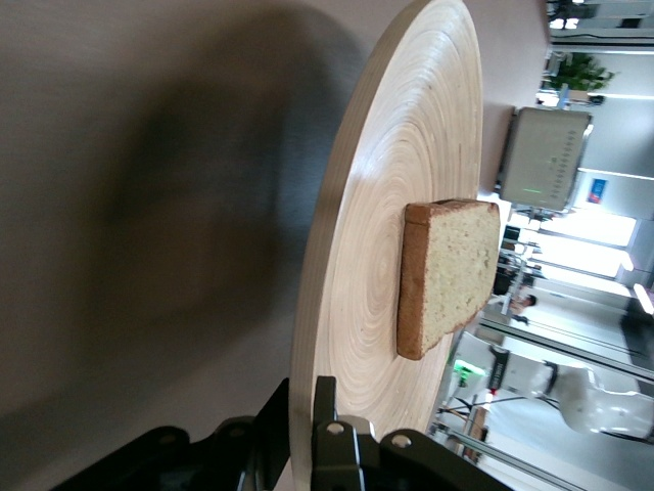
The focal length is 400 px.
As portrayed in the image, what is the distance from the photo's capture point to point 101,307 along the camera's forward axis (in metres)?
0.14

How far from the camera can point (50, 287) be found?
12.6 cm

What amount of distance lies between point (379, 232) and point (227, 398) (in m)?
0.13

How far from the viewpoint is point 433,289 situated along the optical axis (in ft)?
0.92

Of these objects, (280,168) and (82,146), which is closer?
(82,146)

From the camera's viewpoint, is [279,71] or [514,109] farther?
[514,109]

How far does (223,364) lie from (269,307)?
43 mm

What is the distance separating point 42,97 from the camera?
11.2 cm

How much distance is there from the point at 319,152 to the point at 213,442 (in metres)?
0.18

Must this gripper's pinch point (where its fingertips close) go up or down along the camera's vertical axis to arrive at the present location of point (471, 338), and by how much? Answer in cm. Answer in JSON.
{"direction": "down", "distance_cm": 19.7}

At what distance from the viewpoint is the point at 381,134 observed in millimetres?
201

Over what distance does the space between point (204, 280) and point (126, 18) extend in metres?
0.11

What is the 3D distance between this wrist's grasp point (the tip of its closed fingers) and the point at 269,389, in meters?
0.11

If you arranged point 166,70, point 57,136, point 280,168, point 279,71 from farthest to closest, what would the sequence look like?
point 280,168
point 279,71
point 166,70
point 57,136

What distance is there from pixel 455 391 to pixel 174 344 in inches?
44.37

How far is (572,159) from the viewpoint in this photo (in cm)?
96.0

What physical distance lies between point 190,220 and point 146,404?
84 mm

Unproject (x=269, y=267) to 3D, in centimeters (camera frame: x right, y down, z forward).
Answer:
(-3.5, 1.0, 23.0)

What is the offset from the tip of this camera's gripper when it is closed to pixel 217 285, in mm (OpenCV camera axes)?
(-45, -45, 31)

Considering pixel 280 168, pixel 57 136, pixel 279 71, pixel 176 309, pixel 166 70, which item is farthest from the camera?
pixel 280 168

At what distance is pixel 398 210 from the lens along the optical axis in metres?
0.25

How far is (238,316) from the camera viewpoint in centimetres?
21.6

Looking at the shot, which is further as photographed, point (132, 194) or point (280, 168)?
point (280, 168)

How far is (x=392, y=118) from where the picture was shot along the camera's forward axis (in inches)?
8.00

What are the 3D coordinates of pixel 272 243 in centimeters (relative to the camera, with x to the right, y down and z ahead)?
(-3.3, -0.3, 22.7)

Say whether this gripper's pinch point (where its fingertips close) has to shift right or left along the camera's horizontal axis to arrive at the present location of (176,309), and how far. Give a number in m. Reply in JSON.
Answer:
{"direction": "left", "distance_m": 0.058}

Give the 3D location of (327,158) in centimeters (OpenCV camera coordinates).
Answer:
(-0.2, -6.0, 25.7)
